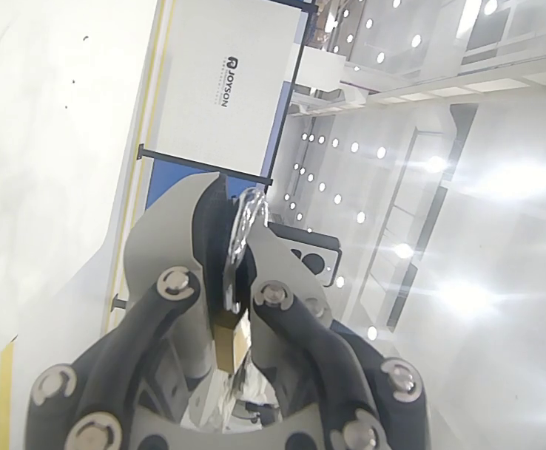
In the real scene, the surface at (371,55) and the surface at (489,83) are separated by 337 cm, point to point.
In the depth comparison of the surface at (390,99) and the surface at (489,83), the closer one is the surface at (489,83).
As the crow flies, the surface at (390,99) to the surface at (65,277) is 632 cm.
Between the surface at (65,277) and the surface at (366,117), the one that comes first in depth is the surface at (65,277).
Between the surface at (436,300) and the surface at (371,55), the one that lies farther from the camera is the surface at (371,55).
